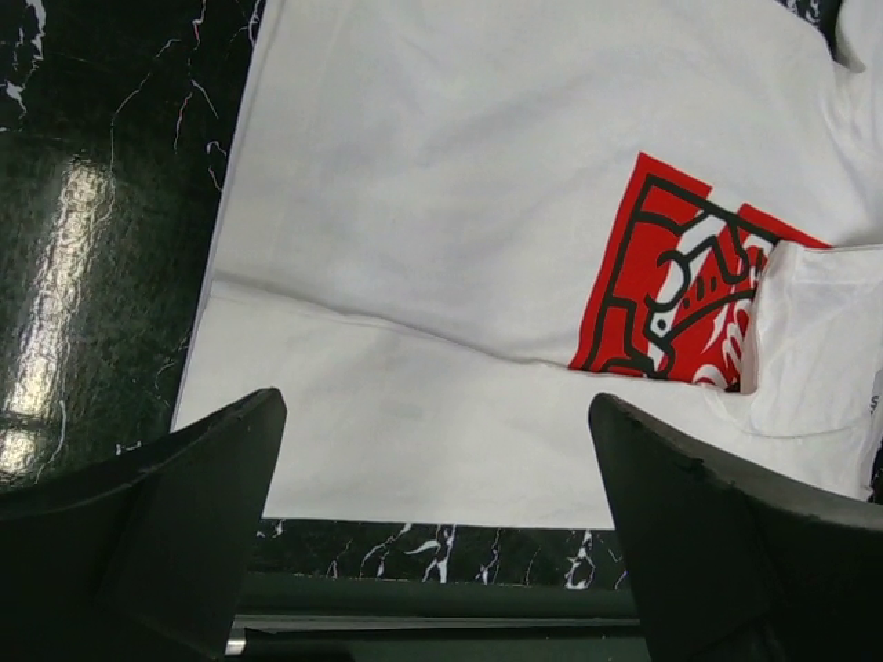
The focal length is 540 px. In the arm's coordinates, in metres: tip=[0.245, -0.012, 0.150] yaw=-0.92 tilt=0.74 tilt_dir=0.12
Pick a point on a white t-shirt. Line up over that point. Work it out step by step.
White t-shirt: at (489, 196)
Where the gripper would land: (323, 310)
Offset right in the picture ≈ 0.092 m
Offset up in the picture ≈ 0.058 m
Picture right, in the arm's axes = (cos(yaw), sin(yaw)) = (cos(-0.92), sin(-0.92)) = (0.606, -0.796)
Picture up, in the arm's axes = (-sin(yaw), cos(yaw)) = (0.796, 0.606)
Move = offset right * picture right + offset up * picture up = 0.092 * (0.606, -0.796) + 0.058 * (0.796, 0.606) = (0.102, -0.038) m
New position = tip + move = (0.245, -0.012) + (0.102, -0.038) = (0.347, -0.050) m
Distance to move = sqrt(0.102^2 + (-0.038)^2) = 0.109 m
Lined up before the move (within 0.02 m)? 0.109 >= 0.02, so no
